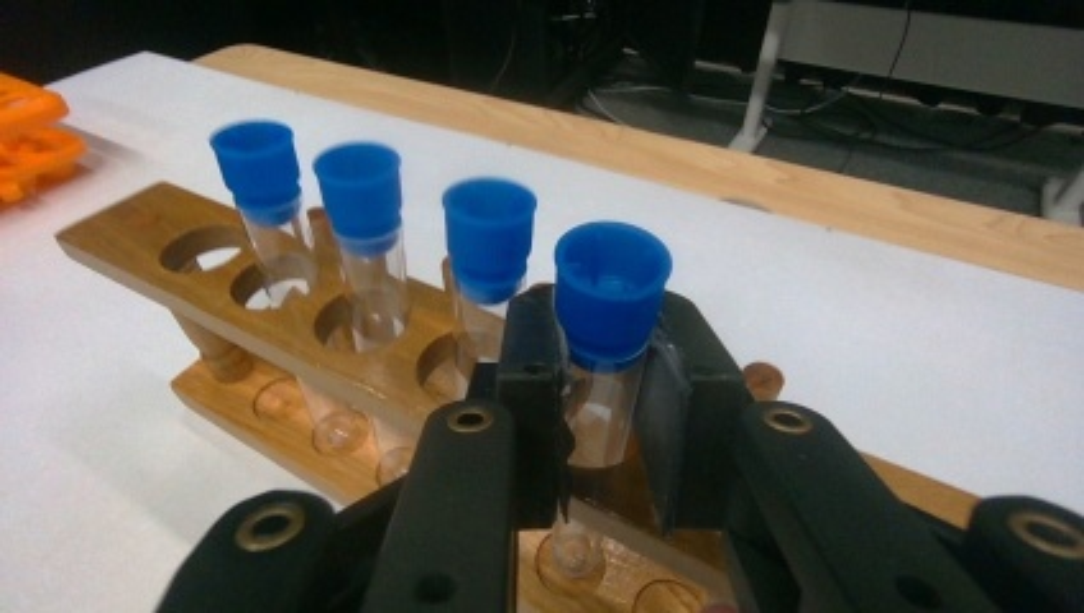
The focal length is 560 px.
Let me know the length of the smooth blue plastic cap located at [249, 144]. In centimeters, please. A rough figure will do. around 2 centimetres
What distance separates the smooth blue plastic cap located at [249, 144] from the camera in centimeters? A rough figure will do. around 12 centimetres
